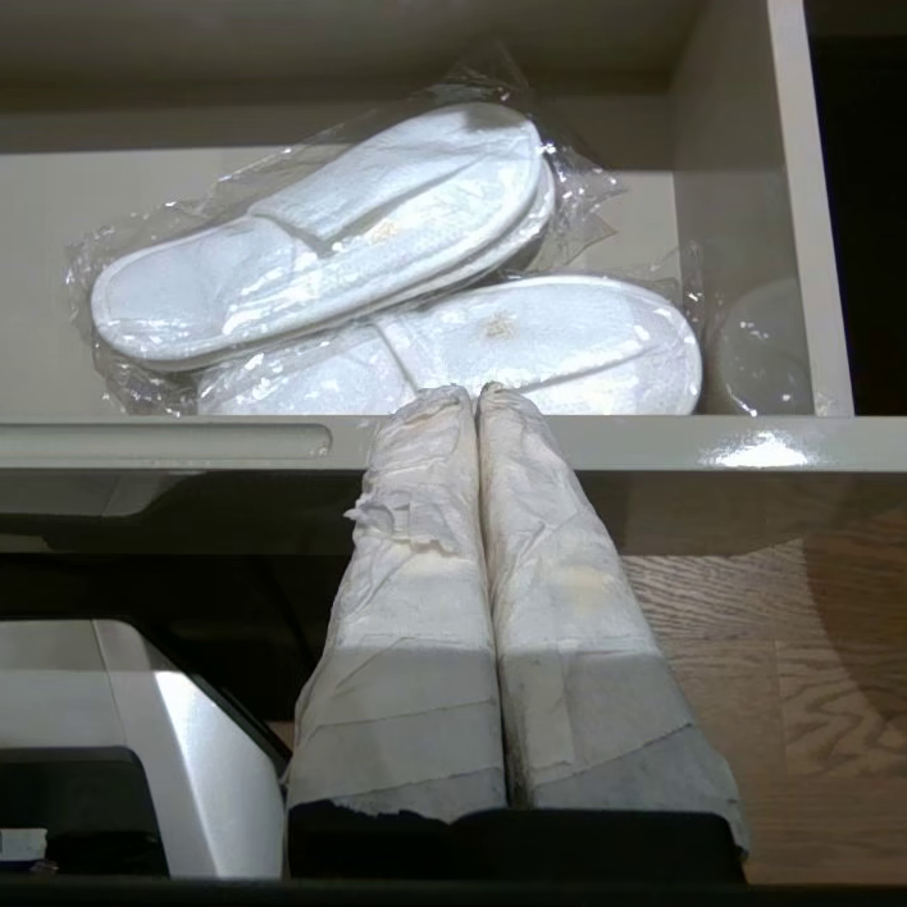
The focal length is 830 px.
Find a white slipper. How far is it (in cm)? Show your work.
Position in the image: (377, 228)
Edges: (105, 341), (540, 154)
Span in the image = √((540 - 105)² + (341 - 154)²) = 473 px
Real span ≈ 26.1 cm
Distance = focal length · real span / span in the image = 830 · 26.1 / 473 = 45.8 cm
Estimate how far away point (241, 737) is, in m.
0.59
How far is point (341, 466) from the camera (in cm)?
26.5
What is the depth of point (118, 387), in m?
0.49
